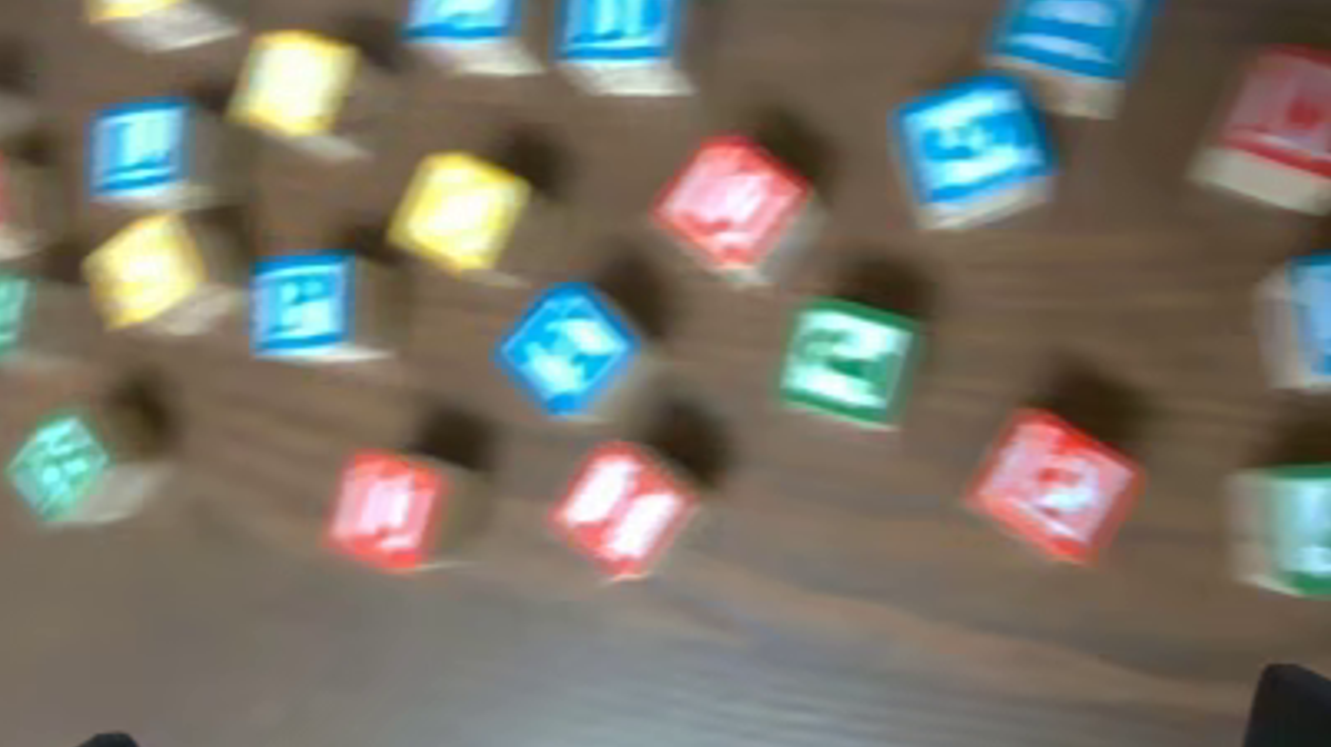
### What's the minimum gripper opening that fits around the red-lettered cube at pixel column 1053, row 486? Report lengths in mm. Return JSON.
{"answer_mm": 34}

